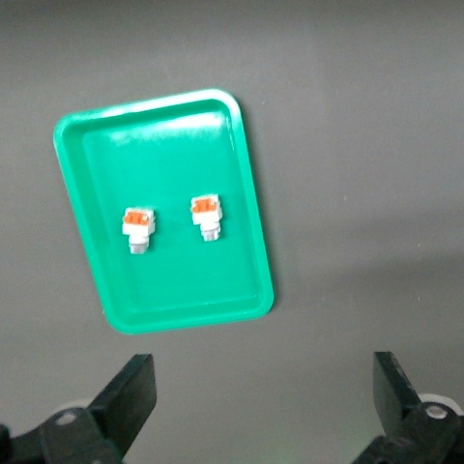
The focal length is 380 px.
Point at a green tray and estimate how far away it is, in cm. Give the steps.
Location: (156, 154)
Edges: (142, 101), (183, 327)
Span in pixels = sqrt((183 - 142)**2 + (327 - 101)**2) = 230 px
True span ~ 33.1 cm
Depth = focal length * true span / span in pixels = 380 * 33.1 / 230 = 54.7 cm
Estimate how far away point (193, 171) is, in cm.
54.4
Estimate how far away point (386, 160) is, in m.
0.53
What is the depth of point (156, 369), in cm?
62.7
